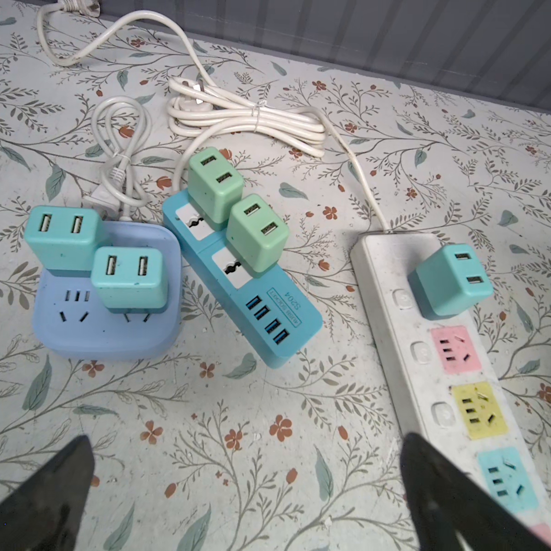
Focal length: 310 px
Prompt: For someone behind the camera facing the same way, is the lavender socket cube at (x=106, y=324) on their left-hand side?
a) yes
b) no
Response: a

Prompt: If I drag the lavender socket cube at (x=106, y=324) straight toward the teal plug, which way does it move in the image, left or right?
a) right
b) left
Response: a

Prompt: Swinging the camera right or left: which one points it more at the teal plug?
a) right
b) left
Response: a

